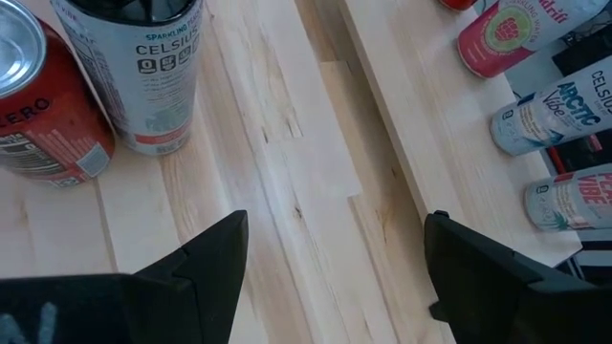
how far forward along the gripper's pointing direction is the white can at 561,114 relative to the finger tips
Answer in m. No need to be exact. ~0.18 m.
The gripper should point straight at the red can at 55,134. How far must it move in each in-plane direction in m? No need to be exact. 0.14 m to the left and 0.02 m up.
If the end effector travels 0.07 m straight along where it's pointed, does it stop short of the red can at 55,134? No.
